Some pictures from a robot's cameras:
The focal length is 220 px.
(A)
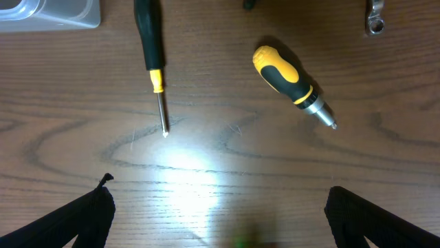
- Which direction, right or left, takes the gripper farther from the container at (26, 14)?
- right
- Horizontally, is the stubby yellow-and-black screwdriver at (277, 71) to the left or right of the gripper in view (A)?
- right
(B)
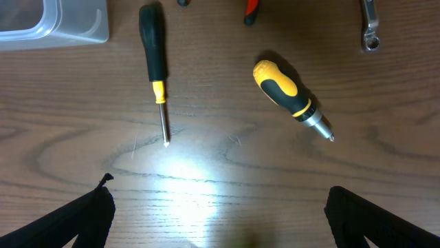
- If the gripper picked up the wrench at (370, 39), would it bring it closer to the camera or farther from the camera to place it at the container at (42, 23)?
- closer
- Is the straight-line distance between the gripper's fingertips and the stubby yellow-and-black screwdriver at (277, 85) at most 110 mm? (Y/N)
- N
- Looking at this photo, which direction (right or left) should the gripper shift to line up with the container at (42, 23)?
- left
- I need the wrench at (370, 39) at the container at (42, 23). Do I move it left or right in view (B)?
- left
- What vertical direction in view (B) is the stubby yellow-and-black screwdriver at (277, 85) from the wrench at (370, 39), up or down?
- down
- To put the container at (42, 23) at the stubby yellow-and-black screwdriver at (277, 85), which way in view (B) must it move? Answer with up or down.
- down
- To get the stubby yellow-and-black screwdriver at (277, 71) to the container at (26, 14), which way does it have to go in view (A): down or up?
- up
